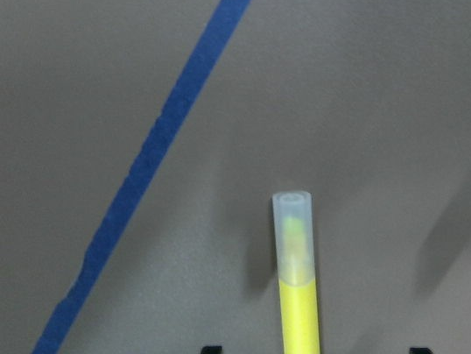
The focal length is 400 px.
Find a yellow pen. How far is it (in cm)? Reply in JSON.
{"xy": [298, 306], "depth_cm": 16.8}
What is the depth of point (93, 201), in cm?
17.3
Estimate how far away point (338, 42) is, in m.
0.159
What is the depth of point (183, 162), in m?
0.169
